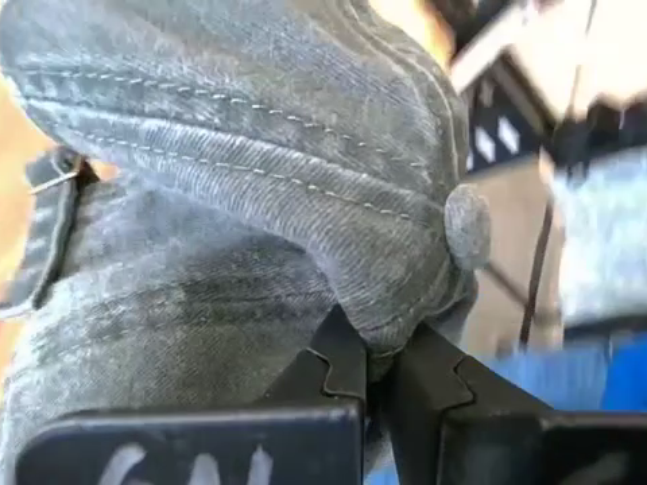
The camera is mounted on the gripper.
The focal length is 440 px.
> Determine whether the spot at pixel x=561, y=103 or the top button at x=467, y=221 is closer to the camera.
top button at x=467, y=221
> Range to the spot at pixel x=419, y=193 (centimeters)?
9.1
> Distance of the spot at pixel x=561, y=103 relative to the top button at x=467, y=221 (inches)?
29.2
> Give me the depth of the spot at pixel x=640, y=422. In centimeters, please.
3.4
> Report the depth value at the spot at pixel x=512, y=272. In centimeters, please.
211.5
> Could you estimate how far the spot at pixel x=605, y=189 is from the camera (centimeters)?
231.9
